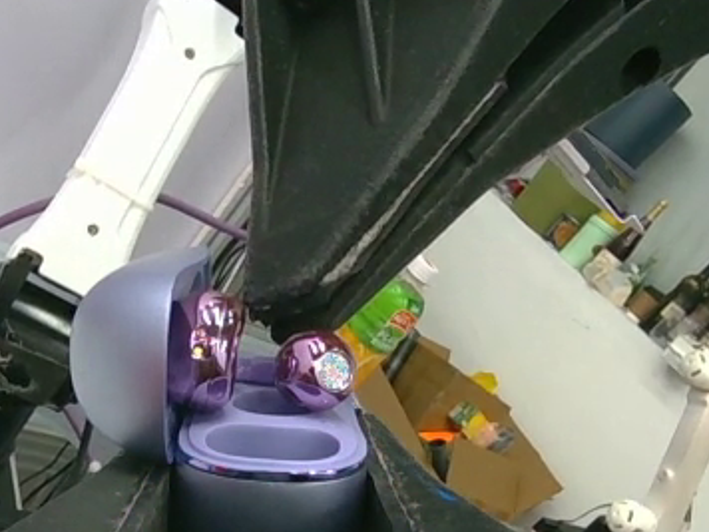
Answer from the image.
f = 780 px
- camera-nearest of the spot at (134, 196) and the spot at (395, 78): the spot at (395, 78)
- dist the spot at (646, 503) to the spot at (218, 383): 94 centimetres
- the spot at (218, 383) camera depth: 11 centimetres
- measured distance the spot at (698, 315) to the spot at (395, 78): 249 centimetres
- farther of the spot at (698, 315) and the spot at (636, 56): the spot at (698, 315)
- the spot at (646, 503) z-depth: 94 centimetres
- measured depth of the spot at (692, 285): 244 centimetres
